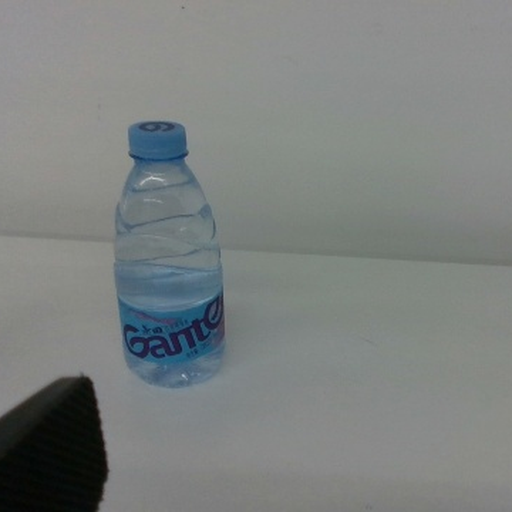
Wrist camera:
Hey, can you tell whether the blue label is left or right of the gripper in this picture? -> left
gripper moves left: farther from the bottle? -> no
To place the blue label at the bottle, would a person move it down or up in the picture? -> up
